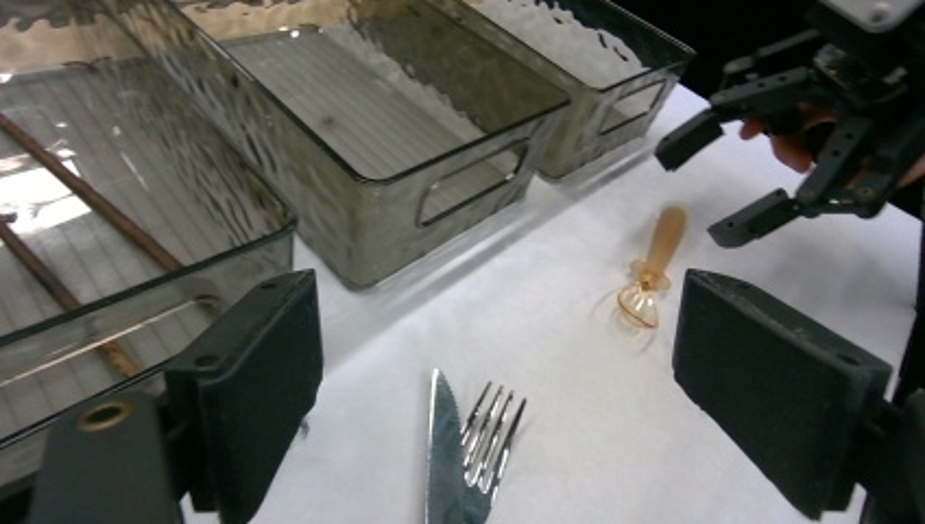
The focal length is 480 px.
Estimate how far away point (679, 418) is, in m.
0.243
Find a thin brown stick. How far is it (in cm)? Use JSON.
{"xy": [114, 359], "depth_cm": 19.0}
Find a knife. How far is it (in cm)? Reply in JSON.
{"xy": [443, 437], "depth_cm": 20.3}
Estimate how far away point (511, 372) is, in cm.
23.8
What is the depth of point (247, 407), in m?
0.067
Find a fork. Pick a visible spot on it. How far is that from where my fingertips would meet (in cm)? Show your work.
Where the fingertips would meet: pixel (502, 294), depth ~ 11.4 cm
Fork: pixel (487, 442), depth ~ 21.1 cm
Ahead = object depth - fingertip depth = 21.1 - 11.4 = 9.7 cm
Right of the fingertips ~ 0.2 cm
Down from the fingertips ~ 7.3 cm
Straight-line distance = sqrt(ahead**2 + right**2 + down**2) = sqrt(9.7**2 + 0.2**2 + 7.3**2) = 12.1 cm
